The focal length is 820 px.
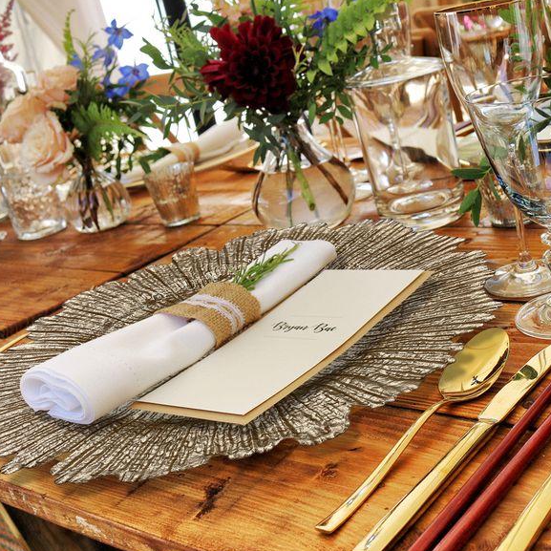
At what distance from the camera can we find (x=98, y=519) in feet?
1.72

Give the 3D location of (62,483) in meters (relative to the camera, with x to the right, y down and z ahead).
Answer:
(-0.15, 0.14, 0.56)

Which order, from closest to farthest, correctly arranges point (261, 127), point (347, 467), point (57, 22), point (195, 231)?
point (347, 467)
point (261, 127)
point (195, 231)
point (57, 22)

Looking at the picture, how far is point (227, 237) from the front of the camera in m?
1.14

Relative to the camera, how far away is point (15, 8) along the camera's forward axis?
4276mm

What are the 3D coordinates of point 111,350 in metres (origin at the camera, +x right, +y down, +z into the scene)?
(-0.13, 0.06, 0.63)

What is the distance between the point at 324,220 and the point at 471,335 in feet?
1.39

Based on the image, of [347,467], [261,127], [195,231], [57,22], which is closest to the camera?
[347,467]

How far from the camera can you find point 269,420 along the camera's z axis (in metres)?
0.56

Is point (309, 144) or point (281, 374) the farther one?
point (309, 144)

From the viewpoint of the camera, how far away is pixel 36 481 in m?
0.59

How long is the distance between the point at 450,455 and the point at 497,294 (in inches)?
10.8

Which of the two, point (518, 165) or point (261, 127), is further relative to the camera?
point (261, 127)

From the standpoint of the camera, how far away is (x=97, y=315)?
2.71 ft

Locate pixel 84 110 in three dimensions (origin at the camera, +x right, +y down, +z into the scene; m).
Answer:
(-0.30, -0.26, 1.29)

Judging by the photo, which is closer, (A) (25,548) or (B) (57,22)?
(A) (25,548)

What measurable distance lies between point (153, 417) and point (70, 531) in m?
0.57

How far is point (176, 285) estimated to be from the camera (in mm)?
864

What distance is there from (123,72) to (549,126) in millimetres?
874

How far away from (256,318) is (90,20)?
3538 mm

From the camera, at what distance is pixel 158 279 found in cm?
89

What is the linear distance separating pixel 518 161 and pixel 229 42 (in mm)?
416

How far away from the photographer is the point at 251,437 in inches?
21.2
